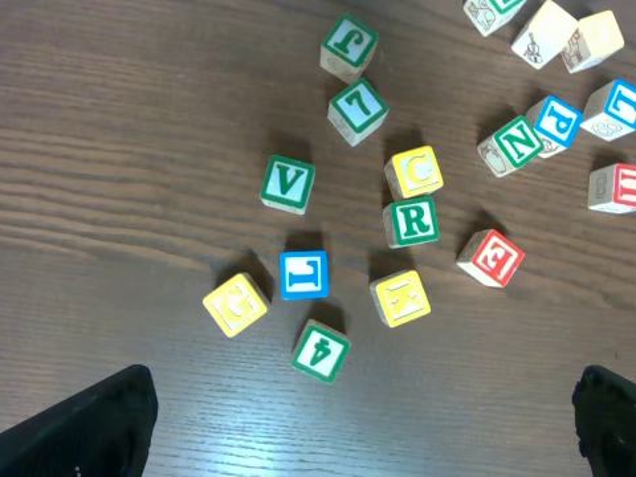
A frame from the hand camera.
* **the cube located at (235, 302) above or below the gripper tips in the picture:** Above.
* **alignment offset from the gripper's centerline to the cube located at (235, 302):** Left: 79 mm and down: 83 mm.
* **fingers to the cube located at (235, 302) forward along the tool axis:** 155 mm.
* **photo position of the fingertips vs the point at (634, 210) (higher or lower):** Lower.
